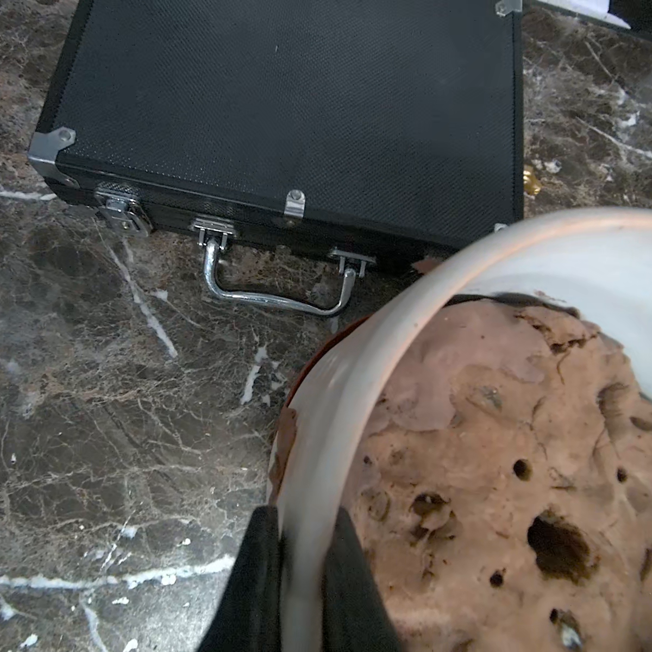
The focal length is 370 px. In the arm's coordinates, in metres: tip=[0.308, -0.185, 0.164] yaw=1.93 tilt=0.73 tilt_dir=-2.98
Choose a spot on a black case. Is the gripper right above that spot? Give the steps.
Black case: pixel (221, 105)
Going straight down, the gripper lands at: (301, 523)
Offset right in the image ≈ -0.032 m
Offset up in the image ≈ 0.197 m
Image right, in the arm's axes = (cos(yaw), sin(yaw)) = (cos(1.93), sin(1.93)) = (-0.352, 0.936)
Image up, in the arm's axes = (-sin(yaw), cos(yaw)) = (-0.936, -0.352)
Move = offset right · image right + offset up · image up = -0.032 · (-0.352, 0.936) + 0.197 · (-0.936, -0.352) = (-0.173, -0.099) m
Target = tip + move = (0.308, -0.185) + (-0.173, -0.099) = (0.135, -0.284) m
Distance to move = √((-0.173)² + (-0.099)²) = 0.199 m
Lined up (within 0.02 m)? 0.199 ≥ 0.02, so no
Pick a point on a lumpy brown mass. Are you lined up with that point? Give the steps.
Lumpy brown mass: pixel (533, 494)
Going straight down, the gripper lands at: (301, 523)
Offset right in the image ≈ 0.078 m
Offset up in the image ≈ 0.003 m
Image right, in the arm's axes = (cos(yaw), sin(yaw)) = (cos(1.93), sin(1.93)) = (-0.352, 0.936)
Image up, in the arm's axes = (-sin(yaw), cos(yaw)) = (-0.936, -0.352)
Move = offset right · image right + offset up · image up = 0.078 · (-0.352, 0.936) + 0.003 · (-0.936, -0.352) = (-0.030, 0.072) m
Target = tip + move = (0.308, -0.185) + (-0.030, 0.072) = (0.278, -0.113) m
Distance to move = √((-0.030)² + 0.072²) = 0.078 m
Lined up (within 0.02 m)? 0.078 ≥ 0.02, so no
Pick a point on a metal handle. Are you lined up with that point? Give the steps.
Metal handle: pixel (250, 297)
Going straight down, the gripper lands at: (301, 523)
Offset right in the image ≈ -0.010 m
Offset up in the image ≈ 0.100 m
Image right, in the arm's axes = (cos(yaw), sin(yaw)) = (cos(1.93), sin(1.93)) = (-0.352, 0.936)
Image up, in the arm's axes = (-sin(yaw), cos(yaw)) = (-0.936, -0.352)
Move = offset right · image right + offset up · image up = -0.010 · (-0.352, 0.936) + 0.100 · (-0.936, -0.352) = (-0.090, -0.045) m
Target = tip + move = (0.308, -0.185) + (-0.090, -0.045) = (0.218, -0.230) m
Distance to move = √((-0.090)² + (-0.045)²) = 0.101 m
Lined up (within 0.02 m)? 0.101 ≥ 0.02, so no
